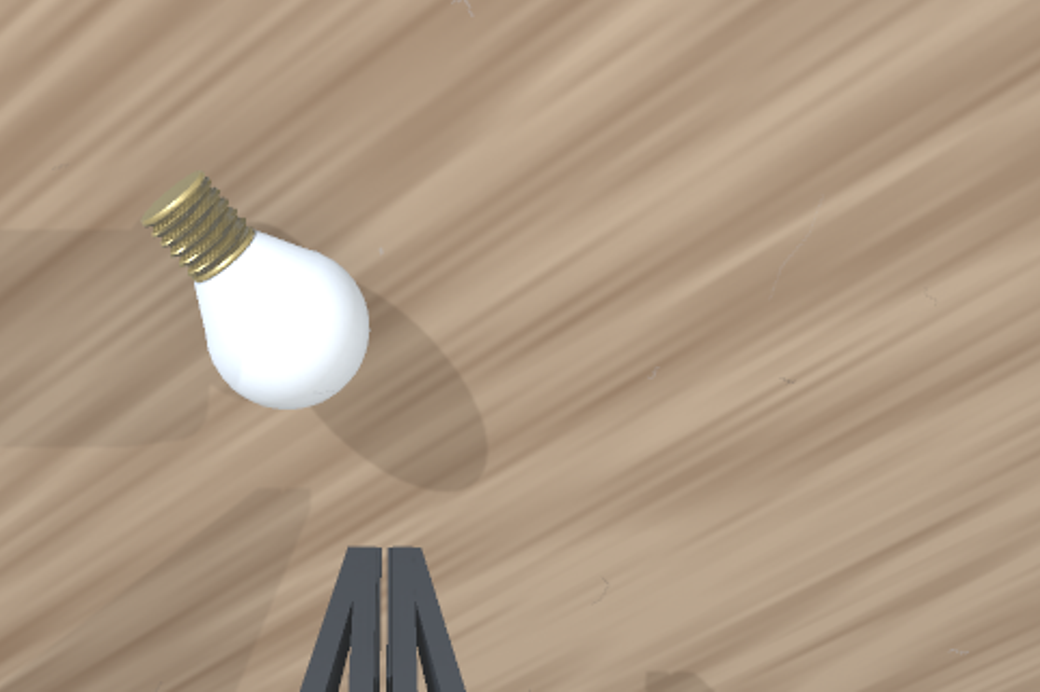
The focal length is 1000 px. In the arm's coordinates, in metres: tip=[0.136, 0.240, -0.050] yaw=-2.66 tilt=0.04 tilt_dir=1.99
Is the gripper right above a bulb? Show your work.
Bulb: pixel (264, 300)
Where the gripper would land: (387, 361)
Gap right in the picture ~ -0.017 m
Gap up in the picture ~ 0.023 m
Picture right, in the arm's axes = (cos(yaw), sin(yaw)) = (cos(-2.66), sin(-2.66)) = (-0.886, -0.463)
Picture up, in the arm's axes = (-sin(yaw), cos(yaw)) = (0.463, -0.886)
Move = gap right * picture right + gap up * picture up = -0.017 * (-0.886, -0.463) + 0.023 * (0.463, -0.886) = (0.026, -0.013) m
Target = tip + move = (0.136, 0.240) + (0.026, -0.013) = (0.162, 0.227) m
Length of the move = sqrt(0.026**2 + (-0.013)**2) = 0.029 m
Lined up (within 0.02 m)? 0.029 >= 0.02, so no
